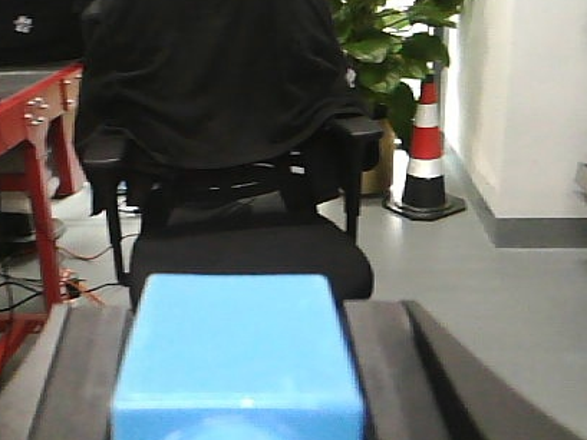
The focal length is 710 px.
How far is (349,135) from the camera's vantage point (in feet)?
5.116

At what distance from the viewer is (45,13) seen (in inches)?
76.64

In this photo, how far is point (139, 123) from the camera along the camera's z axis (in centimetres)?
164.1

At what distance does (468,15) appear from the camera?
8.815 ft

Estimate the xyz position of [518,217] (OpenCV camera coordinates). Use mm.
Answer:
(727, -14, 2411)

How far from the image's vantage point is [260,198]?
188.4 cm

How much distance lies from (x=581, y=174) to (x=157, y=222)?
1.296m

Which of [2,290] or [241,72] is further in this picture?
[2,290]

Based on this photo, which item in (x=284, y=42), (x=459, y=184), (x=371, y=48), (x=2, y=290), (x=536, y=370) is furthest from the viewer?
(x=459, y=184)

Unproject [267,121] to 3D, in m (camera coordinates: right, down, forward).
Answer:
(-0.061, -0.238, 1.698)

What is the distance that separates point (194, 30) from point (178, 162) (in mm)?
318

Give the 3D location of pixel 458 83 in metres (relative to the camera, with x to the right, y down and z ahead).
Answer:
(0.653, -0.546, 2.877)

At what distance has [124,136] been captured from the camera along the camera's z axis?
158.9 cm

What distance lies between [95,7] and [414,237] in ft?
4.688

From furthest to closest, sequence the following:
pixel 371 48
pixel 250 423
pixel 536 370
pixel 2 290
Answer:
pixel 371 48, pixel 2 290, pixel 536 370, pixel 250 423

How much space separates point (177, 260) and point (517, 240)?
4.350 feet

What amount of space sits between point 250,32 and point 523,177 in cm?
112.4

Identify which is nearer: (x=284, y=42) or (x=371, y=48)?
(x=284, y=42)

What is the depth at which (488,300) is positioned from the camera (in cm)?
218.1

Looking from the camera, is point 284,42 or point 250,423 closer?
point 250,423

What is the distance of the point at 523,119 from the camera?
89.79 inches

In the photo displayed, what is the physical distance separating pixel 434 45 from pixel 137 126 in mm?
1353

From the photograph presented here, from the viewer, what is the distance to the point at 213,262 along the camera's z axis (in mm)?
1560
